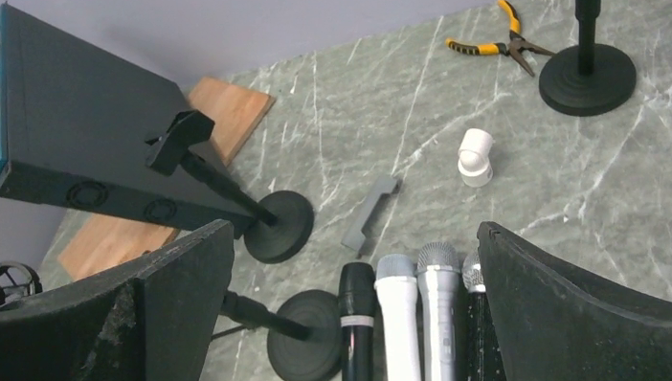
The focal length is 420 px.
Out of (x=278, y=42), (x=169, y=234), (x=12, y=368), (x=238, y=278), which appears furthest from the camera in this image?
(x=278, y=42)

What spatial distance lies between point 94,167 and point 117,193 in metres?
0.036

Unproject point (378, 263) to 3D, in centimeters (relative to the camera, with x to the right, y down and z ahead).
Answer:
(4.9, 8.3, 47.3)

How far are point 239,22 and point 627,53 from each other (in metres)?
0.616

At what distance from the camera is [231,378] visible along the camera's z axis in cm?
53.1

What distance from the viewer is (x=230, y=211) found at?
1.868 ft

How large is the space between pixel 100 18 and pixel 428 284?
0.763m

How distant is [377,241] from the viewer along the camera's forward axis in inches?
20.78

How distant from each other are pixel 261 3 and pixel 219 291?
675mm

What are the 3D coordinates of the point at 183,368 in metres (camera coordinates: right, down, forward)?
(-0.040, 0.047, 0.115)

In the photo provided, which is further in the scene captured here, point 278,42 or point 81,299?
point 278,42

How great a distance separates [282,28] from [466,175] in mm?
457

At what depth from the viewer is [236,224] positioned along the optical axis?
0.595 m

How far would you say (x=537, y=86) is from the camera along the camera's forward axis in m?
0.527

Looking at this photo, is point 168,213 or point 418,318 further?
point 168,213

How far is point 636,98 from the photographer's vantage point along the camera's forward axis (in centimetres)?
46.0

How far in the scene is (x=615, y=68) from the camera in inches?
18.58

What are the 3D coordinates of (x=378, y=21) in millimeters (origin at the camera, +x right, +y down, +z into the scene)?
(74, -292, 703)

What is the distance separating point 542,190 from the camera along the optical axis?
0.461 meters

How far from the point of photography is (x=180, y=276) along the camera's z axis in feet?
0.365

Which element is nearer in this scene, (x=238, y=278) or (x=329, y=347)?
(x=329, y=347)

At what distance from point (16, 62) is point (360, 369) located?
55.8 centimetres

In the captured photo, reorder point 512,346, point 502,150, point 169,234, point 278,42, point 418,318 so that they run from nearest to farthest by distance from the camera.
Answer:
1. point 512,346
2. point 418,318
3. point 502,150
4. point 169,234
5. point 278,42
